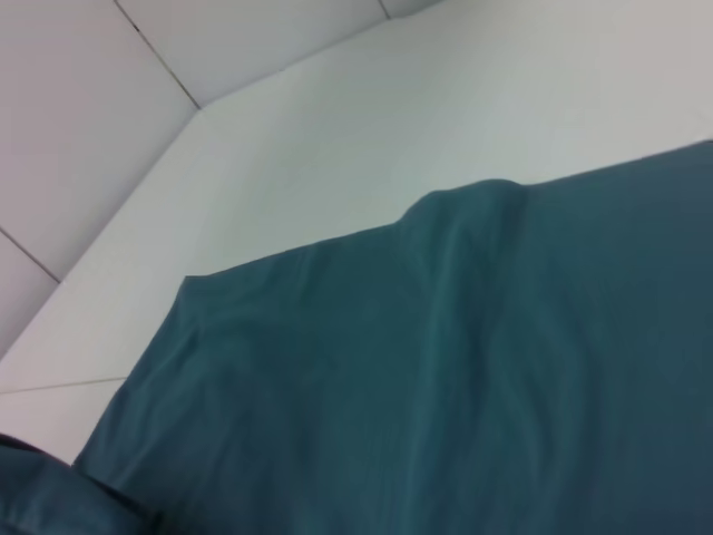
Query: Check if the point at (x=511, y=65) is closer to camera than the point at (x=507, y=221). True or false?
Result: False
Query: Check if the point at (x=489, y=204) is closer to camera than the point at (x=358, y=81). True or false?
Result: True
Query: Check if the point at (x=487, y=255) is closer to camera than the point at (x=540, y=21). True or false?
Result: True
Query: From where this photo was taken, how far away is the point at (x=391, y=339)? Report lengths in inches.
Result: 17.9 in
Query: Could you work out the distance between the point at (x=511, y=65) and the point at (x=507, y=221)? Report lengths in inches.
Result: 9.8 in
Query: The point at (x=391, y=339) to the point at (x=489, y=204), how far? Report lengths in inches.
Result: 4.7 in
